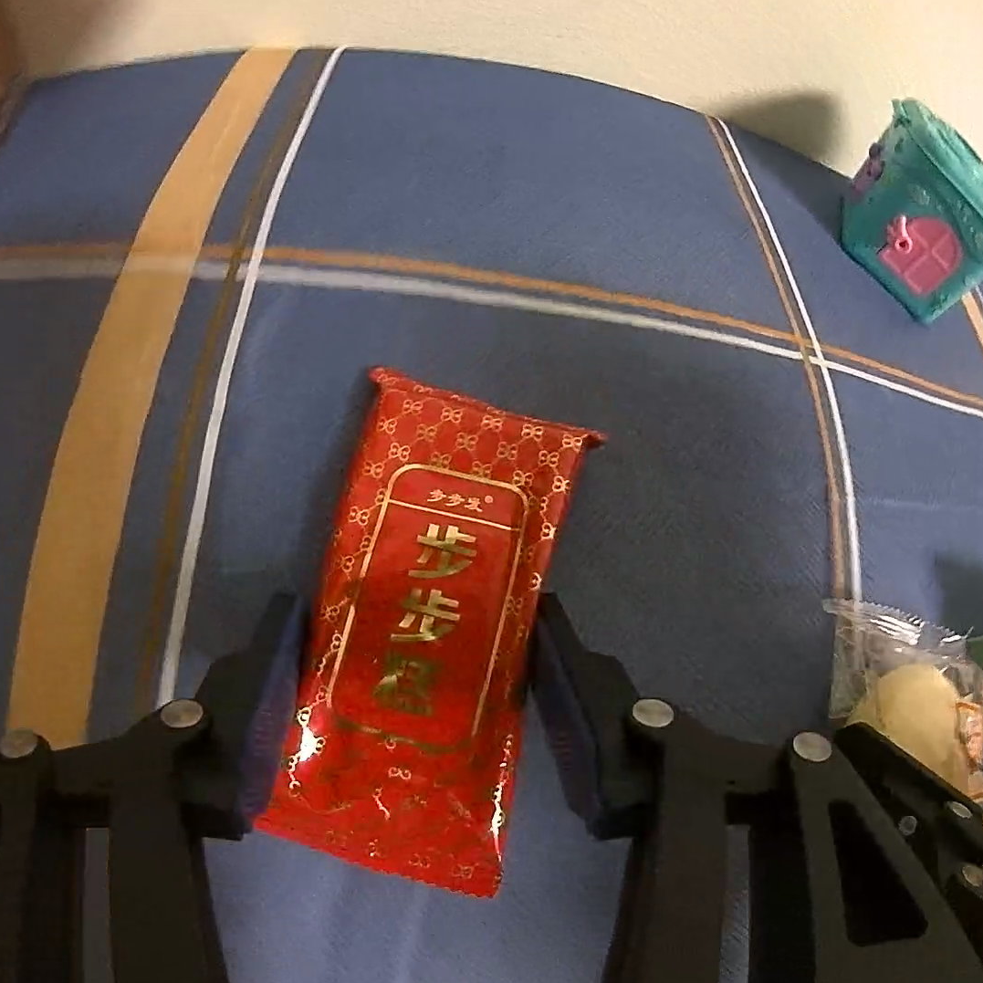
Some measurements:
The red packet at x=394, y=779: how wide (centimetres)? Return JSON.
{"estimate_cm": 4.0}
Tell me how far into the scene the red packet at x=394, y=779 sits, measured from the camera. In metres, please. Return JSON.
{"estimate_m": 0.089}
